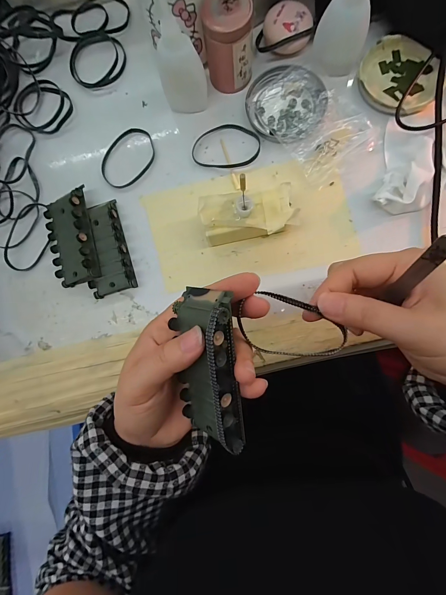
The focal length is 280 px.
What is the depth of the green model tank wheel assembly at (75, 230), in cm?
28.7
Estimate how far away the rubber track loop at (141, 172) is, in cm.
30.2
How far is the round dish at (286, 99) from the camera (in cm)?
28.9
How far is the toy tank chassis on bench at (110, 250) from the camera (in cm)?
28.8
